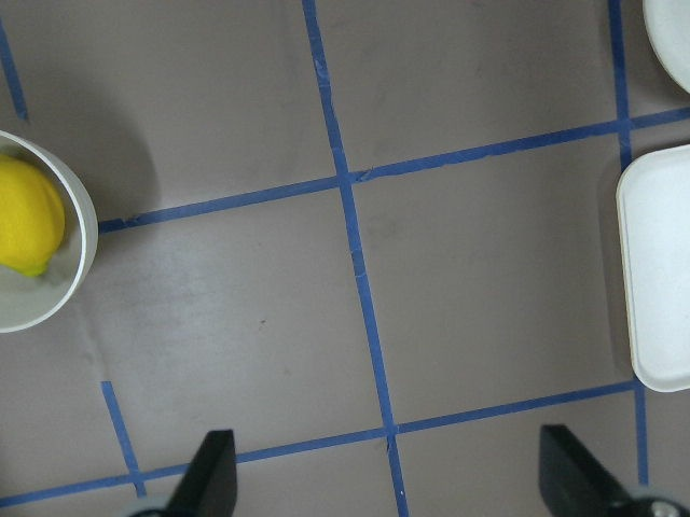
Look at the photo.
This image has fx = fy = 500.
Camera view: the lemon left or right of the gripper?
Left
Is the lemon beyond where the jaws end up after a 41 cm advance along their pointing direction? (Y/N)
N
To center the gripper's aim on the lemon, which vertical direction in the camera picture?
Up
